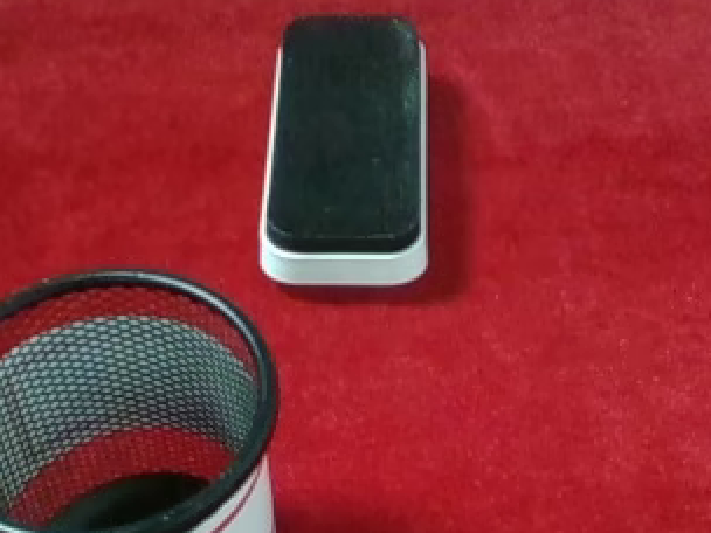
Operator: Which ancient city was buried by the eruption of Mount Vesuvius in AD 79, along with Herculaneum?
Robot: Pompeii
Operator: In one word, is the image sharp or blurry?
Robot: Blurry
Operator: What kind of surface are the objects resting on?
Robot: A red cloth
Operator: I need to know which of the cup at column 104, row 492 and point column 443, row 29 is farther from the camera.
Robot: point column 443, row 29
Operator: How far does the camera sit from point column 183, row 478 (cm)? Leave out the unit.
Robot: 44.2
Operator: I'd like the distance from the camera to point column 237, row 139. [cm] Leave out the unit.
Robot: 56.6
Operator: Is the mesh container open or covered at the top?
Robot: The mesh container is open at the top.
